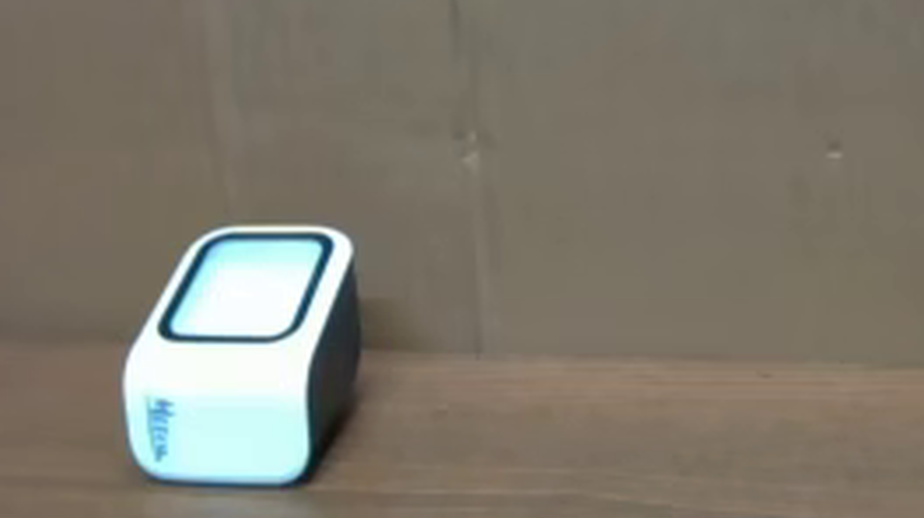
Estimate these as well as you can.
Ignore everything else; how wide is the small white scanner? 4.3 inches
